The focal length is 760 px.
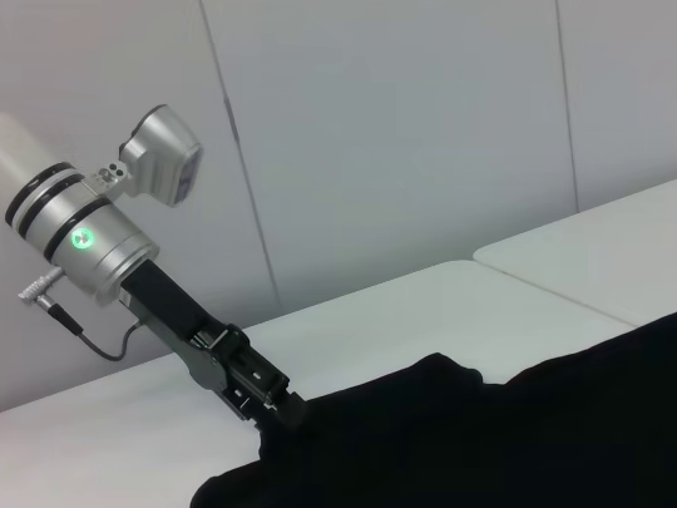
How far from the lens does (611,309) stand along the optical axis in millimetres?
639

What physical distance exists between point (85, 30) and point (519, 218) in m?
0.53

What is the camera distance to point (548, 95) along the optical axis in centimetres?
89.8

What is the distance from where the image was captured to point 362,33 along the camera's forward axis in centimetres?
81.9

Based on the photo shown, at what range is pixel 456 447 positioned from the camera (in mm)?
493

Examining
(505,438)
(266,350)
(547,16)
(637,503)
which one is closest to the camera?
(637,503)

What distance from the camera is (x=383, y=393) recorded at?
1.925 feet

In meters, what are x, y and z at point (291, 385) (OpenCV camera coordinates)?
(-0.040, 0.112, 0.646)

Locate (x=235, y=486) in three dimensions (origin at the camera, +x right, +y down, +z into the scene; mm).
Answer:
(-70, 157, 514)

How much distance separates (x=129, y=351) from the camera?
2.721 ft

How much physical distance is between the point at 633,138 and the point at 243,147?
19.13 inches

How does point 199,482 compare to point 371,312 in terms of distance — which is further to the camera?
point 371,312

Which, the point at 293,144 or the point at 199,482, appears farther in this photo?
the point at 293,144

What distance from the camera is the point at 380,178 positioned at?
0.87 m

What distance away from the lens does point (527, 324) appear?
0.65 m

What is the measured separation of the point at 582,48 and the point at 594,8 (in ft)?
0.15

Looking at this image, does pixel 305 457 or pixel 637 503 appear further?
pixel 305 457

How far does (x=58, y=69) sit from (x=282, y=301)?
1.103 ft

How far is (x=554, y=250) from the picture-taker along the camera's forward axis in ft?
2.63

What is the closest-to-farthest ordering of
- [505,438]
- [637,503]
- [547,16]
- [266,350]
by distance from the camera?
[637,503] → [505,438] → [266,350] → [547,16]

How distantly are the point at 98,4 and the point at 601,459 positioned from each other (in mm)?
605

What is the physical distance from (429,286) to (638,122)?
371 millimetres

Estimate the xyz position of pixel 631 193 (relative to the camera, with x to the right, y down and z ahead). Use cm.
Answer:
(37.2, -7.6, 96.7)
